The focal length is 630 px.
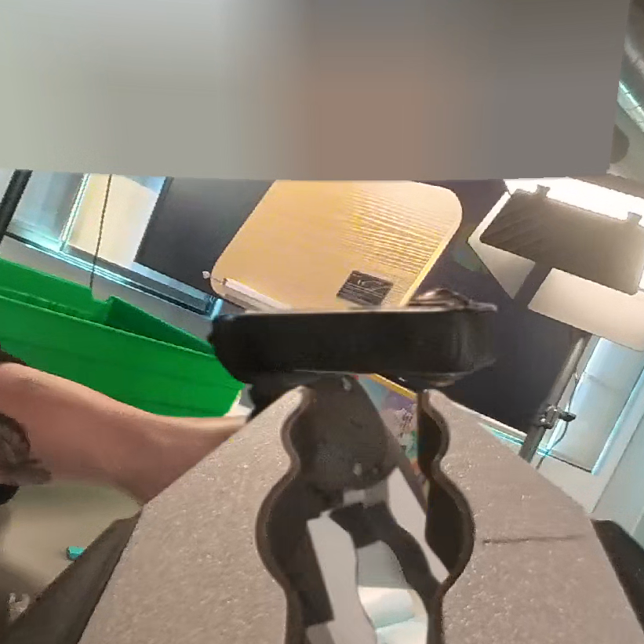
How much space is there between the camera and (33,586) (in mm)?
286

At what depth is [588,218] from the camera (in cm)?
67.5

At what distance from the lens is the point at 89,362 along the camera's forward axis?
1.568ft

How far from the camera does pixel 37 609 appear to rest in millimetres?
77

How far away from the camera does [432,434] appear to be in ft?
0.386

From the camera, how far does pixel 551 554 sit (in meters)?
0.081

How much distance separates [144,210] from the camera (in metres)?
3.156

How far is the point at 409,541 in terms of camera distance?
295 millimetres
